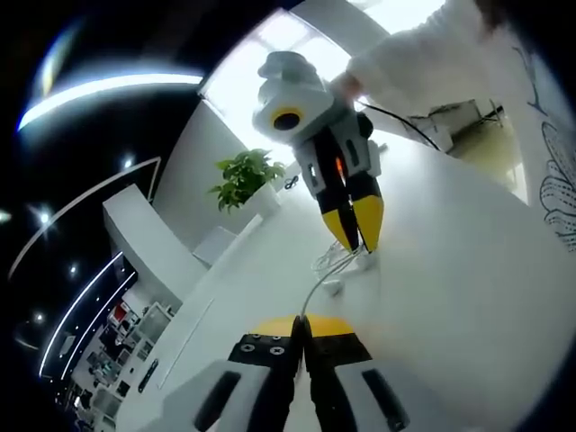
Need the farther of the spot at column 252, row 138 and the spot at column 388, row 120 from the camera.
The spot at column 252, row 138.

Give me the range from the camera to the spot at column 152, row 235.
7 ft.

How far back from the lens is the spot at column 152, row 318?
5 ft.

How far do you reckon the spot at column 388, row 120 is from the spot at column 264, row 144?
5 ft.

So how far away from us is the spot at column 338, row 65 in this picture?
5 ft.

